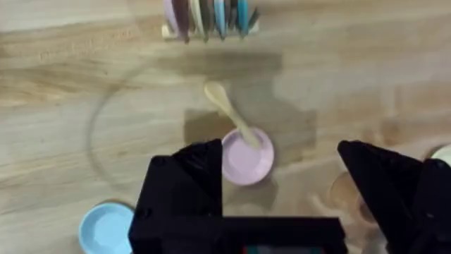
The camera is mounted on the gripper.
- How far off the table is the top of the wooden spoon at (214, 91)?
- Its top is 0.7 in up.
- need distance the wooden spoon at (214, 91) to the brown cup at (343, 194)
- Just about 9.1 in.
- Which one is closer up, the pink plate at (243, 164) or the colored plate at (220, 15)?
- The colored plate, it seems.
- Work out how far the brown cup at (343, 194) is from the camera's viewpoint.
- Estimated at 14.1 in.
